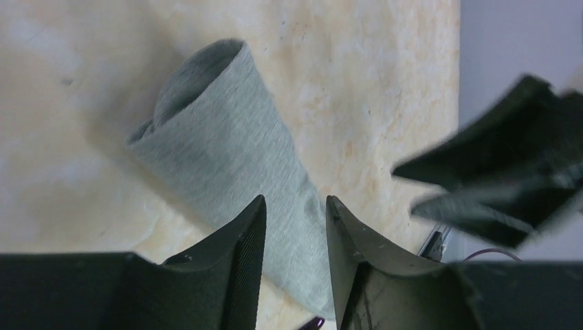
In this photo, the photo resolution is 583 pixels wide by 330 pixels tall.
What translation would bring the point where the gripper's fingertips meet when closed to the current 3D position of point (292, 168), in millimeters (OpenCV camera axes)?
(-3, -17, 71)

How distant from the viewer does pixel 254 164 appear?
18.8 centimetres

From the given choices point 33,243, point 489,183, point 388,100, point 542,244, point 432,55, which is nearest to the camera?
point 33,243

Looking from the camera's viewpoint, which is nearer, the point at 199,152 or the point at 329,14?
the point at 199,152

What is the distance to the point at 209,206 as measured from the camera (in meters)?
0.172

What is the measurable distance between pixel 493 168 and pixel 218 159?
20.9cm

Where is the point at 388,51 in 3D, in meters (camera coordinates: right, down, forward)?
(0.113, -0.139, 0.364)

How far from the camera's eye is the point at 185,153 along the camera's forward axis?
0.151m

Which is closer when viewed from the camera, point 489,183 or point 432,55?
point 489,183

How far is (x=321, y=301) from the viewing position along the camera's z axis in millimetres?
291

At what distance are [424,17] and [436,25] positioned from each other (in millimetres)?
58

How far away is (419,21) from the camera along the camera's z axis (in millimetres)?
423

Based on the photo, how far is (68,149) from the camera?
0.139 m

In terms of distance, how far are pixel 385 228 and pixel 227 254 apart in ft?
1.252

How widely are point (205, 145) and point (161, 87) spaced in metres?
0.045

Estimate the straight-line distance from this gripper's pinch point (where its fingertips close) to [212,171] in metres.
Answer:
0.052

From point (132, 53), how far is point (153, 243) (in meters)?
0.107

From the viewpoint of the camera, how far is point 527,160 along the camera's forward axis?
20.3 centimetres

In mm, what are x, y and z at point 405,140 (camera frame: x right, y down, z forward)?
(162, -36, 438)

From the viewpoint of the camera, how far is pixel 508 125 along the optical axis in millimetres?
216

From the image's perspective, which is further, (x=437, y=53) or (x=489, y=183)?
(x=437, y=53)

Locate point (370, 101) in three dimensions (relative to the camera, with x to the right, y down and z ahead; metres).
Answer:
(0.086, -0.074, 0.346)

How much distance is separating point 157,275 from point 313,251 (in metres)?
0.240

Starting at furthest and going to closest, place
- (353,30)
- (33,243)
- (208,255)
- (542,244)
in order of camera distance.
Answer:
(542,244) → (353,30) → (33,243) → (208,255)

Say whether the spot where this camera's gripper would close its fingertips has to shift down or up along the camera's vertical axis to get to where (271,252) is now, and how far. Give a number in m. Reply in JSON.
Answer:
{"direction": "down", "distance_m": 0.047}

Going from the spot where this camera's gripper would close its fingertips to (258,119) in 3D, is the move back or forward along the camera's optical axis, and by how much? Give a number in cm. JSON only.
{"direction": "forward", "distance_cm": 3.1}

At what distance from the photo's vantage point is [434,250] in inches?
23.07
